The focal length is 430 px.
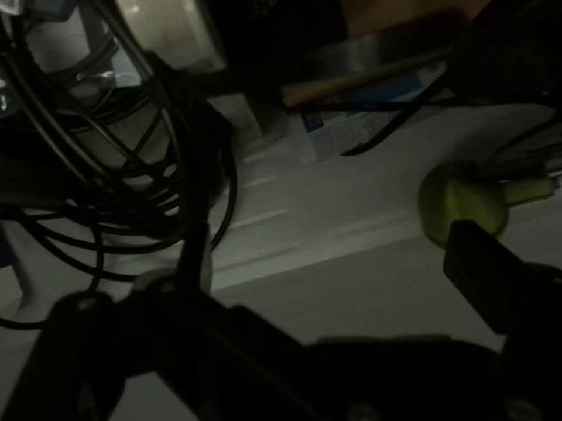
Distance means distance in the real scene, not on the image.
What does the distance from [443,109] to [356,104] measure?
61 mm

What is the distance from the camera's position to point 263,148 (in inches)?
12.32

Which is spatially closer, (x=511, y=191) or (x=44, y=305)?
(x=511, y=191)

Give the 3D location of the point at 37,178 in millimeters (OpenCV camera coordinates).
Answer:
(-155, -20, 266)

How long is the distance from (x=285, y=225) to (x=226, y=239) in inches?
1.86

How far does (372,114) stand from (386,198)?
6.6 cm

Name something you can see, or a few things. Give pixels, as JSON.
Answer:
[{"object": "black cable", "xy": [142, 219]}]

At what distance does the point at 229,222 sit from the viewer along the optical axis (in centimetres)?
31.8

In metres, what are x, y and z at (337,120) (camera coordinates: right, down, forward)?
(0.037, -0.060, 0.289)

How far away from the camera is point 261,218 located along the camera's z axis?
0.33m

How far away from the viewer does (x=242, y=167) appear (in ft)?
1.04

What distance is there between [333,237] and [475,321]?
0.12 m

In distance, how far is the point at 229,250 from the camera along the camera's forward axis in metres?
0.33

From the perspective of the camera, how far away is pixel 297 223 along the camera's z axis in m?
0.33

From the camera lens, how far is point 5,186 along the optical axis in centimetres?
24.8

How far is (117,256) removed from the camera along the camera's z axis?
1.071 feet
